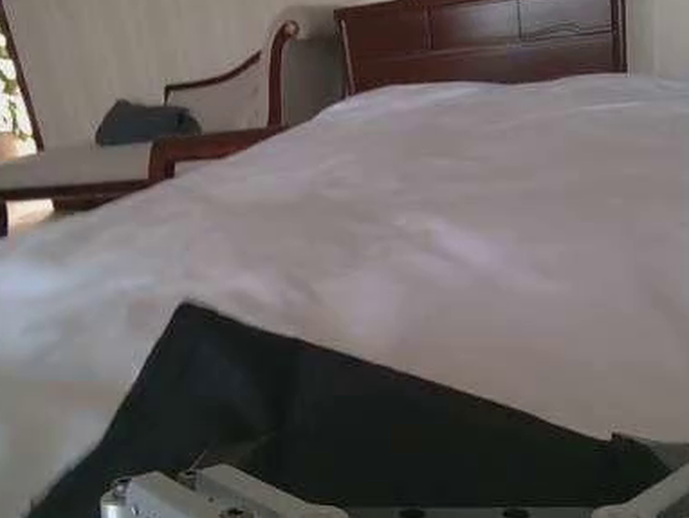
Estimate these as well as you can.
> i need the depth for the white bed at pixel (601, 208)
It's about 45 centimeters away.
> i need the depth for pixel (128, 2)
It's about 381 centimeters away.
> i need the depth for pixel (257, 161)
It's about 91 centimeters away.
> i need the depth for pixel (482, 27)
It's about 279 centimeters away.
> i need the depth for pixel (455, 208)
It's about 50 centimeters away.
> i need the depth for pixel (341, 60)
It's about 316 centimeters away.
